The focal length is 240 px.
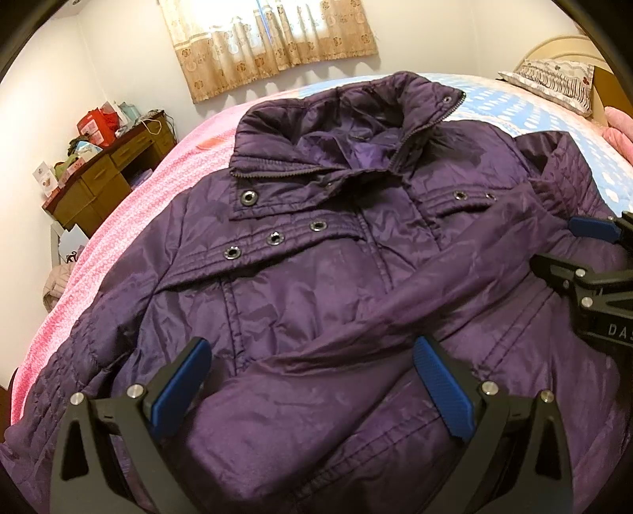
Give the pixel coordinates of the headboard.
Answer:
[561, 45]

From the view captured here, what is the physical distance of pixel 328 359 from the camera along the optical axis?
96 mm

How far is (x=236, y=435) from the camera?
0.07 meters

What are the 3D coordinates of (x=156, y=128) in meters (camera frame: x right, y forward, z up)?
(-1.169, 1.350, 1.078)

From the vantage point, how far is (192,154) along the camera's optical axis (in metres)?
0.41

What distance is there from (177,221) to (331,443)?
19.5 centimetres

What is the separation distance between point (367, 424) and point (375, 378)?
0.067 feet

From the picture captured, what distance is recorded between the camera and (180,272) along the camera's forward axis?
14.4 cm

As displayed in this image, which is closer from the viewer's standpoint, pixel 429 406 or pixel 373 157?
pixel 429 406

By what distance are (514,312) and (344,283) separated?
0.09 meters

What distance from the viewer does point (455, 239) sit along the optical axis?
4.11 inches

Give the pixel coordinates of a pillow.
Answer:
(554, 80)

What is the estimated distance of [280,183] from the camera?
17.2 cm

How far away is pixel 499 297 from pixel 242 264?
0.14 m

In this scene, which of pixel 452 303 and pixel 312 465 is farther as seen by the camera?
pixel 452 303

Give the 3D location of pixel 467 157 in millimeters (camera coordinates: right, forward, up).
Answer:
(136, 160, 96)

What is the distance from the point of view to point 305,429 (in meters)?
0.08

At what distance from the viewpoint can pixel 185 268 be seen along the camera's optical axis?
0.15 metres

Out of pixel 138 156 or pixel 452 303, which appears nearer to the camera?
pixel 452 303
